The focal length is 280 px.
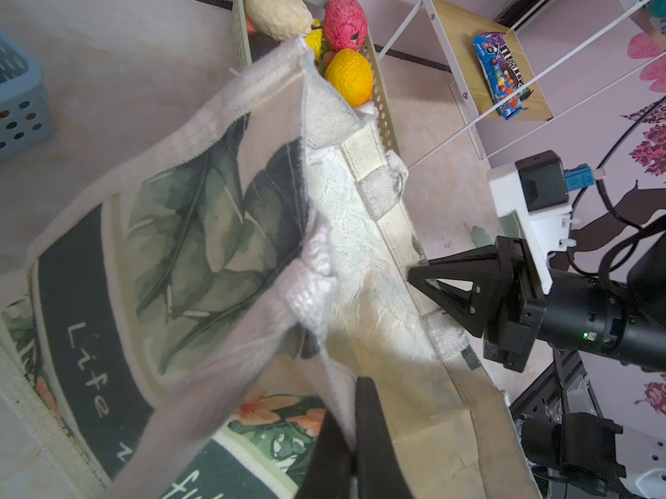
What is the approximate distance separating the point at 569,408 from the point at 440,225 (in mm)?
460

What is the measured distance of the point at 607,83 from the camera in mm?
526

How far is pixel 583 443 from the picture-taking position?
384mm

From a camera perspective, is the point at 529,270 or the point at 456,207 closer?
the point at 529,270

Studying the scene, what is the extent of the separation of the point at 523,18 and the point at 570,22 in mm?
99

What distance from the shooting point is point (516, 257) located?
226 mm

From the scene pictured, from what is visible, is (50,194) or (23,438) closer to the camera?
(23,438)

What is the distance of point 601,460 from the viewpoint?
1.187 ft

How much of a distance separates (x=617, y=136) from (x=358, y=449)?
0.782m

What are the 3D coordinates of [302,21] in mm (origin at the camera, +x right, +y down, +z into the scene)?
(-40, -284, 366)

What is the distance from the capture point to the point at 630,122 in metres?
0.511

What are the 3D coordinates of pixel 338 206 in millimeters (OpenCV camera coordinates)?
(5, -34, 232)

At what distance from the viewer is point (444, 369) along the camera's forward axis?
0.869ft

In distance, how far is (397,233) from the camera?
260 mm

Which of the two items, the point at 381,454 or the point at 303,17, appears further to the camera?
the point at 303,17

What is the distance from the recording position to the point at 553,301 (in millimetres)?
210

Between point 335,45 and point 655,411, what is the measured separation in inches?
36.32
